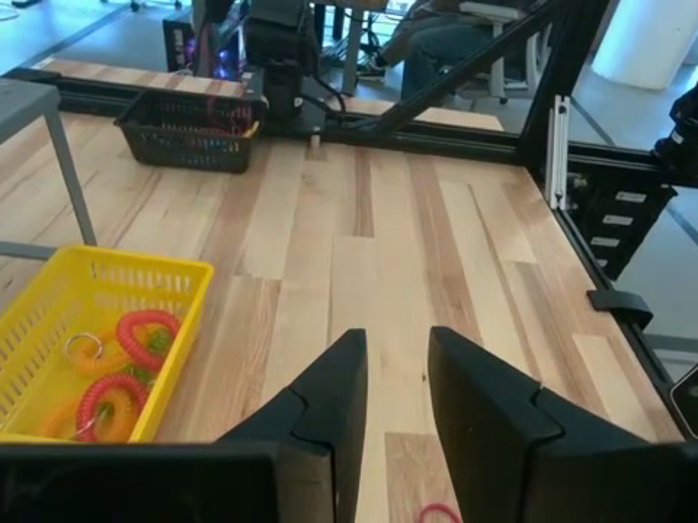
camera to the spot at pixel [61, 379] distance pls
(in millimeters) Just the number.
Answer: 320
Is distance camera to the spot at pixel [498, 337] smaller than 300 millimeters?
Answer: No.
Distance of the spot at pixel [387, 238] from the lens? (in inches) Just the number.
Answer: 19.8
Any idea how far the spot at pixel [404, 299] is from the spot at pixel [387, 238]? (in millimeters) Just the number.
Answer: 93
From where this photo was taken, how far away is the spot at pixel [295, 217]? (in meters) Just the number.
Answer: 0.513
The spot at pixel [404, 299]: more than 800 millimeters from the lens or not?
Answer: No.
